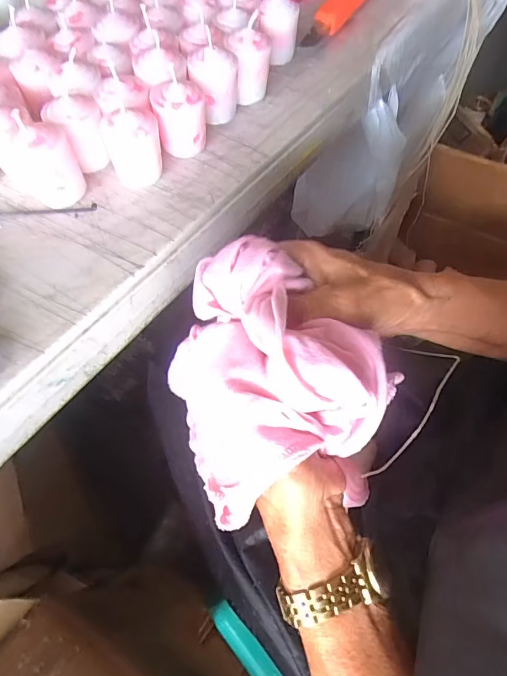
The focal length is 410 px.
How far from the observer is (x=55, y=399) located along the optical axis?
25.7 centimetres

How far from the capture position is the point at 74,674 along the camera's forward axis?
1.141 feet

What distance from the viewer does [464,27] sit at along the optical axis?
1.661 ft

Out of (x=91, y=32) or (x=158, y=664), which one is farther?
(x=158, y=664)

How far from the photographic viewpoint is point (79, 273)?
267 millimetres

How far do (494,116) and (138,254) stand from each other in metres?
1.39

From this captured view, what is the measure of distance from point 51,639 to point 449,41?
2.551 feet

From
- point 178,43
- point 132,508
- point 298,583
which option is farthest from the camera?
point 132,508

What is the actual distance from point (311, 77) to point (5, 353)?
34.8 centimetres

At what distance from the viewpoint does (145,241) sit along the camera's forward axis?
28.1 centimetres

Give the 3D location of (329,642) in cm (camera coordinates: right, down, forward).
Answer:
(3.5, 14.0, 19.0)

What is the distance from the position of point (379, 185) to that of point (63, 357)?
0.47m

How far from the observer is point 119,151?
28.9cm

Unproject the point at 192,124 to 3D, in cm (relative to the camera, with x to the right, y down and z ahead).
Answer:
(-4.5, -15.6, 30.1)

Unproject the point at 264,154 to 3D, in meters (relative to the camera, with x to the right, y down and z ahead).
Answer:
(0.008, -0.145, 0.325)

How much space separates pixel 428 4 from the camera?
1.512 ft

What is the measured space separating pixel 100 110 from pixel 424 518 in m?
0.36

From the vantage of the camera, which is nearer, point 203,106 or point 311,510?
point 311,510

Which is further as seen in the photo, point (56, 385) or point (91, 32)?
point (91, 32)

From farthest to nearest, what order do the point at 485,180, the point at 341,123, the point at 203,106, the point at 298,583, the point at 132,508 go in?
the point at 132,508
the point at 485,180
the point at 341,123
the point at 203,106
the point at 298,583

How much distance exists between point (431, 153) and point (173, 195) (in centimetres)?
45.5

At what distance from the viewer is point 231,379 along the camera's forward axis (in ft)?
0.66

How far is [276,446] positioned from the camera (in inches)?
7.30
